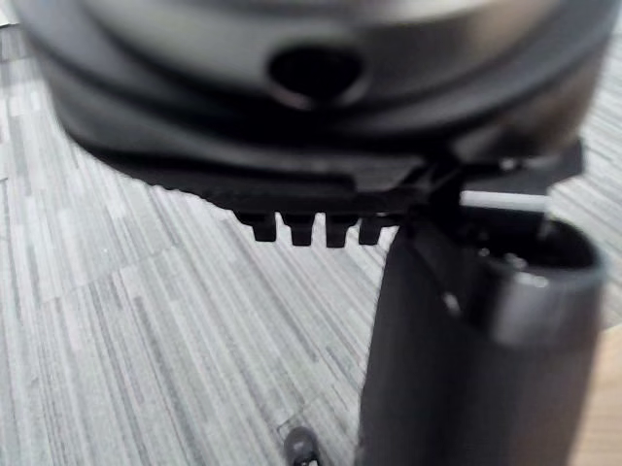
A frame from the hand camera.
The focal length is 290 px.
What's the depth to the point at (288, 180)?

1.8 in

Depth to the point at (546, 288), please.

1.4 in

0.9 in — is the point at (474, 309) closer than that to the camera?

no

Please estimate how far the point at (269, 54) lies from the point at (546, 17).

1.2 in

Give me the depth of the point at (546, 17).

1.2 in

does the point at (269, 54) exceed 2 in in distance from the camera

no

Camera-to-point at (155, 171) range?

1.7 in

